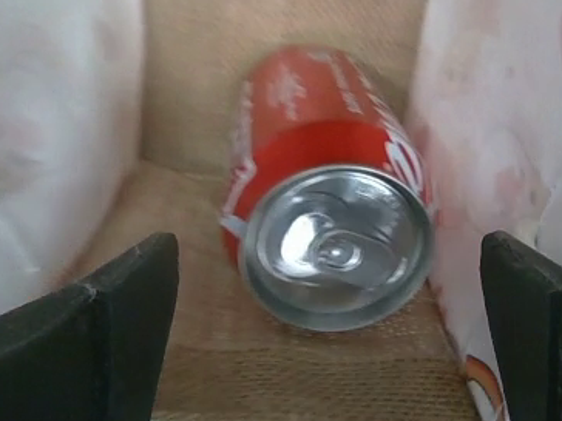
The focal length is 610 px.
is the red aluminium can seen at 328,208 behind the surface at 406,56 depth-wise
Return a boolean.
false
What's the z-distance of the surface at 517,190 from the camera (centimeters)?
15.3 cm
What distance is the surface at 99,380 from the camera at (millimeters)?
104 mm
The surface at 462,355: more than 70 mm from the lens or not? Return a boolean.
true
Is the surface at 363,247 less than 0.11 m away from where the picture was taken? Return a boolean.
false
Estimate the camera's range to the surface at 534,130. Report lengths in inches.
5.8 in
